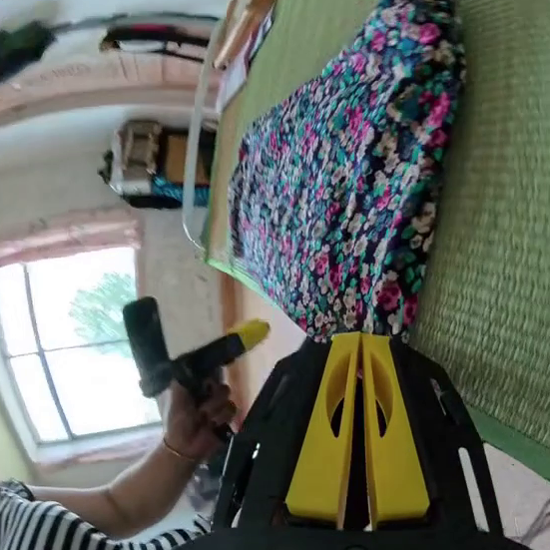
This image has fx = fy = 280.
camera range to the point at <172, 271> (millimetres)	3638
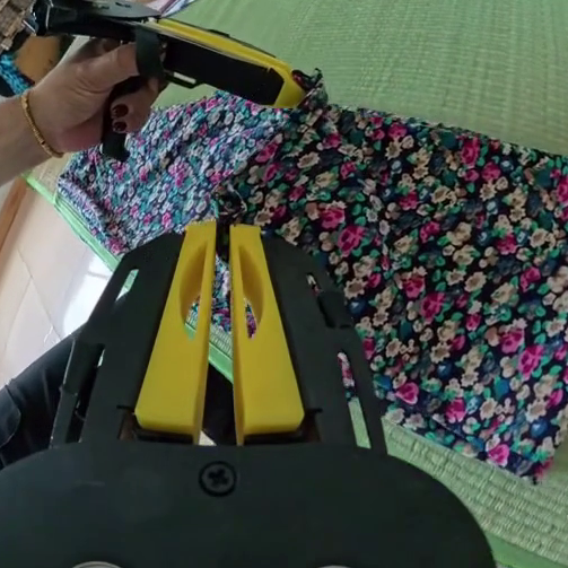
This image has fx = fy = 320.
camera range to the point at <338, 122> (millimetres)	365
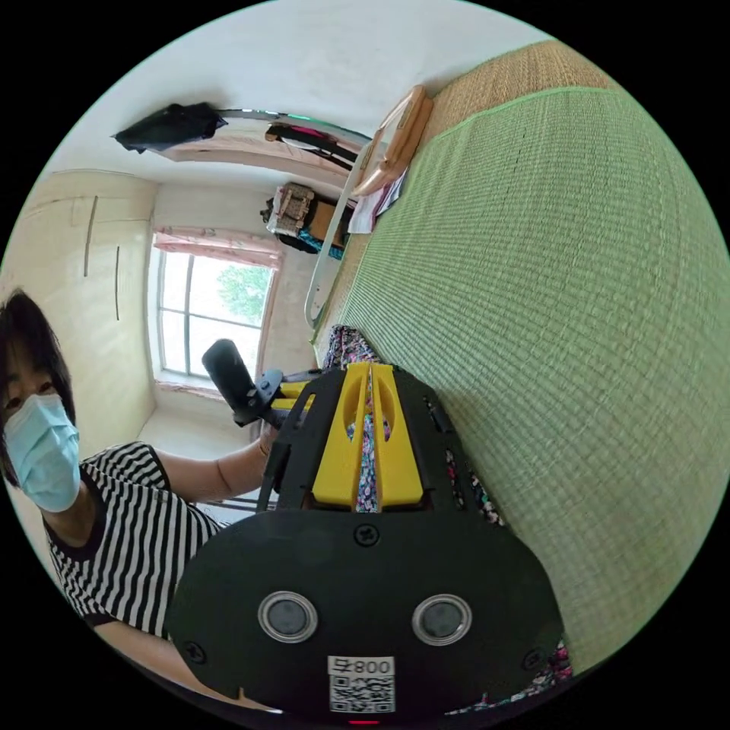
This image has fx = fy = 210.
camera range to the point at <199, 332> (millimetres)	3504
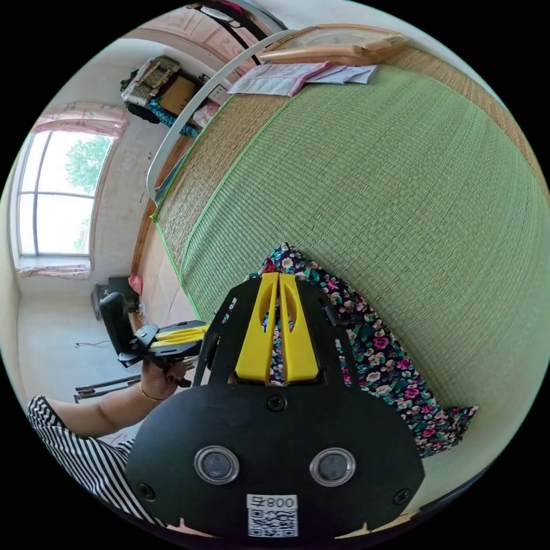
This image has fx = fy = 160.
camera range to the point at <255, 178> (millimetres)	370
